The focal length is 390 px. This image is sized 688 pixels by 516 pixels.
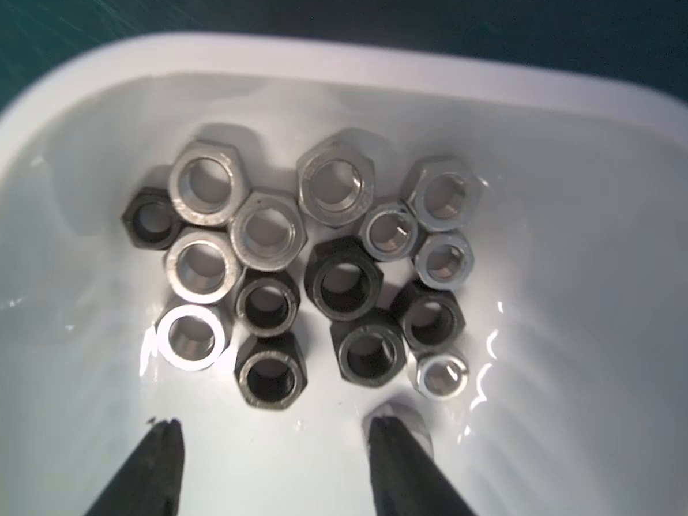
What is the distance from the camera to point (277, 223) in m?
0.128

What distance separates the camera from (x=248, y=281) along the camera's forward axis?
0.126m

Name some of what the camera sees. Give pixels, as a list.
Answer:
- storage box (312, 51)

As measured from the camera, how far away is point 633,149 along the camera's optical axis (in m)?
0.110

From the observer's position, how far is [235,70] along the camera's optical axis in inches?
3.01

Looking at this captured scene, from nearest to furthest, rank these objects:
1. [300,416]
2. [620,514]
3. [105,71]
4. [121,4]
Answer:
[105,71], [121,4], [620,514], [300,416]

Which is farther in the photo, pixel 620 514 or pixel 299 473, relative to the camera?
pixel 299 473

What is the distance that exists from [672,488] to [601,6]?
13.0 centimetres

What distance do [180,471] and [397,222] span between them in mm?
95

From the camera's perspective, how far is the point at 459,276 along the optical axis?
0.145 m

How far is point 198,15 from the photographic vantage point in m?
0.111

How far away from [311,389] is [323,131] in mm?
90

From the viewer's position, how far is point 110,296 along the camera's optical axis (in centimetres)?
11.7

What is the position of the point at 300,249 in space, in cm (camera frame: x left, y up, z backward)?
(1.5, 0.3, -13.0)

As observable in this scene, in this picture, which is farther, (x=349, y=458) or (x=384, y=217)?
(x=349, y=458)

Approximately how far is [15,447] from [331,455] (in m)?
0.114

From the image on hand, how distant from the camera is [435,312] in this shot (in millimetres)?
148

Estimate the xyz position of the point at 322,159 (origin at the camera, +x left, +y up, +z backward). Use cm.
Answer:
(0.7, 2.8, -11.9)
